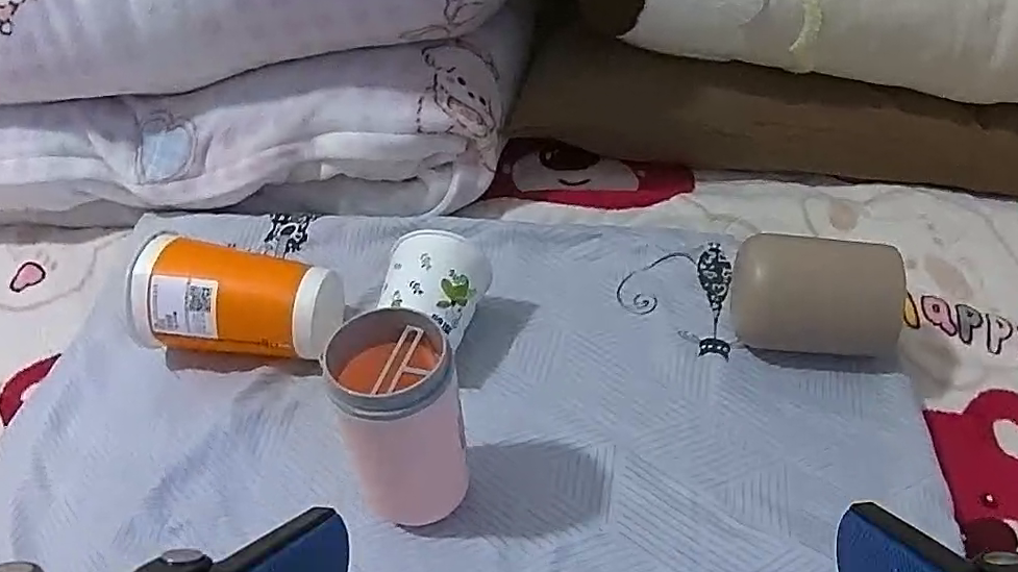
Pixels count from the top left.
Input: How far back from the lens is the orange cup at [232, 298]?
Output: 45.0 centimetres.
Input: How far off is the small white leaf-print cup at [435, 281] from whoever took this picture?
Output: 47.0 centimetres.
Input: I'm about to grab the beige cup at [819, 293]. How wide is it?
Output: 7.6 centimetres.
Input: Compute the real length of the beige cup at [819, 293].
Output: 11.2 centimetres.
